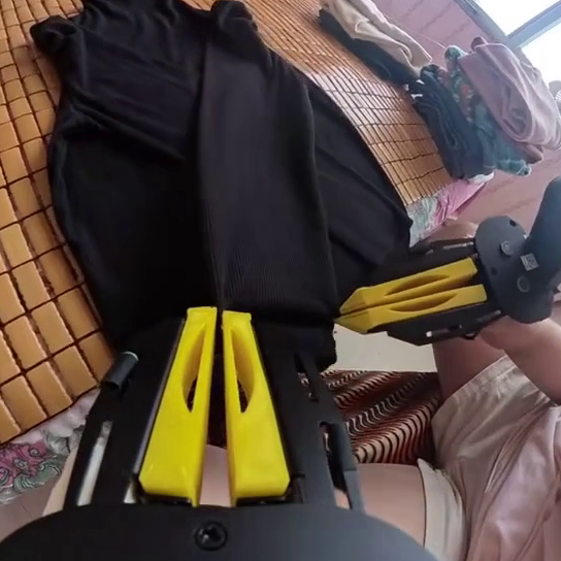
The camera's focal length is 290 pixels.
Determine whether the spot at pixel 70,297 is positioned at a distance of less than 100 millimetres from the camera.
no

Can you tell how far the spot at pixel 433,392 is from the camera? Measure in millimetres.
419

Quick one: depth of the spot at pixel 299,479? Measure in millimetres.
58

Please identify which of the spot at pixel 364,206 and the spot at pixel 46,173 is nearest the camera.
spot at pixel 46,173

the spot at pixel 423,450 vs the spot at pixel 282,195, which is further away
spot at pixel 423,450

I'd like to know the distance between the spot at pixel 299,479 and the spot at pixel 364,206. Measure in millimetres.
362

